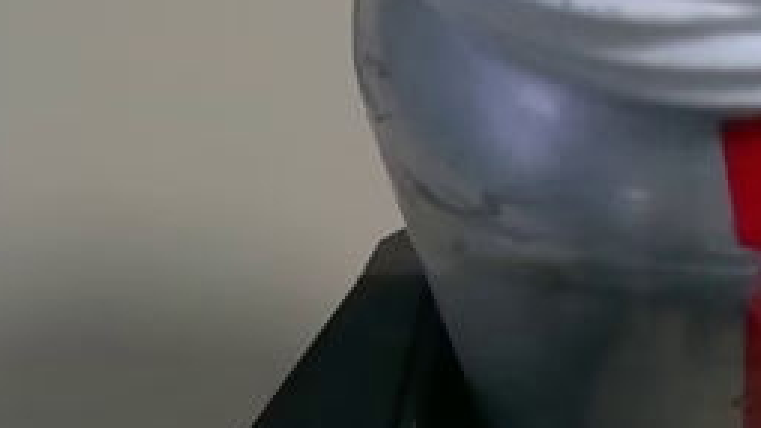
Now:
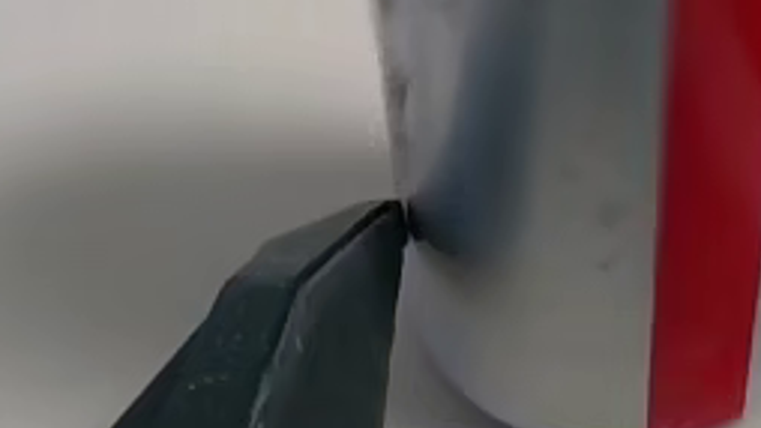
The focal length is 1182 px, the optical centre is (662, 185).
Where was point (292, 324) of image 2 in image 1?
on the gripper
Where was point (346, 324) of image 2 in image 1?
on the gripper
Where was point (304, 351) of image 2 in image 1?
on the gripper
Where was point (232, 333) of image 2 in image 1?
on the gripper
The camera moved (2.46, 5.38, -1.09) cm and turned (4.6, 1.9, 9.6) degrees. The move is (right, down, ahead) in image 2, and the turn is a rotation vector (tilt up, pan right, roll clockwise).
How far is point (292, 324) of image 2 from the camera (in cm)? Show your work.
Match in image 1: it moves with the camera, so can't triangulate
Depth by eye ≈ 9.2 cm
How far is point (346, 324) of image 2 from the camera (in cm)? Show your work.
Match in image 1: it moves with the camera, so can't triangulate
Depth by eye ≈ 10.5 cm
